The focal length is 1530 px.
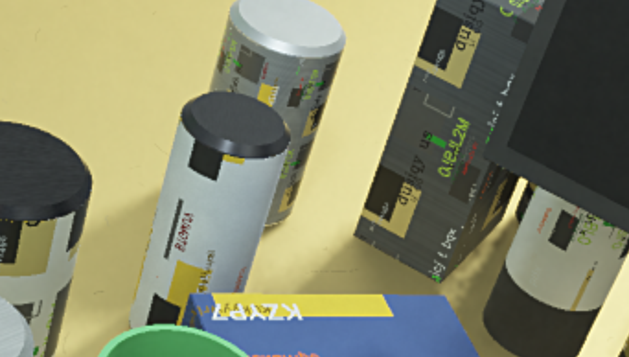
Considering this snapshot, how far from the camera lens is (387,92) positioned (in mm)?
1064

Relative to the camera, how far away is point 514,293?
843 millimetres

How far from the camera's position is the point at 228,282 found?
0.746 metres

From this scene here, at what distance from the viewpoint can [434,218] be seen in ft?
2.872

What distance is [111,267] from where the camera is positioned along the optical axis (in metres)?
0.821

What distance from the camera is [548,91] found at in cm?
69.1

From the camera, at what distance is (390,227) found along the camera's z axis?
0.892 metres

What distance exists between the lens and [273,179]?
722 millimetres
